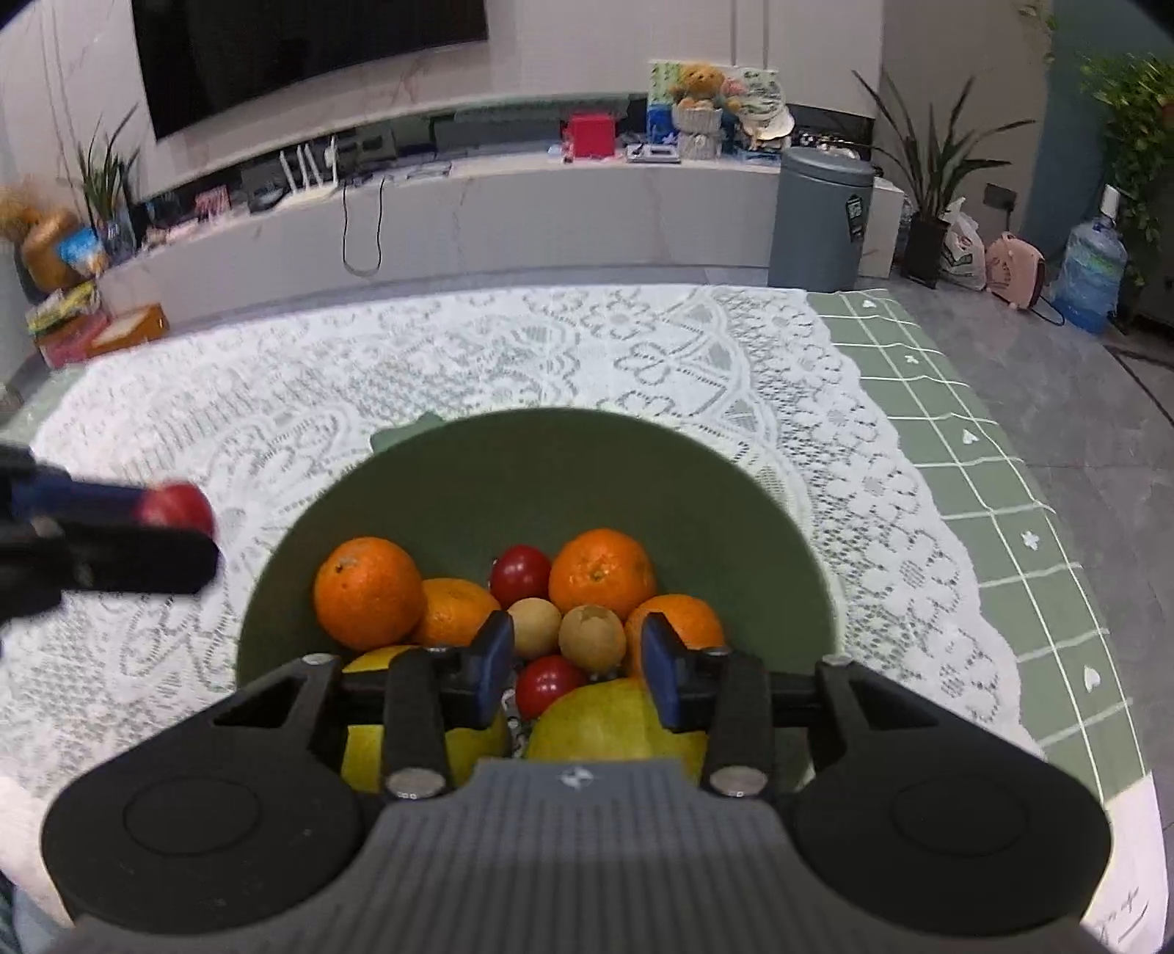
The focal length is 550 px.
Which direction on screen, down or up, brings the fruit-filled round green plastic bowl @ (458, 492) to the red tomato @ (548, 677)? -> Down.
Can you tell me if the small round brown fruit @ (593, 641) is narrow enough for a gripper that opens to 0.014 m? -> No.
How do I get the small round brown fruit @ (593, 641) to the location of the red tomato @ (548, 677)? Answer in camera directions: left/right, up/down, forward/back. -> Left by 0.017 m / down by 0.017 m / forward by 0.006 m.
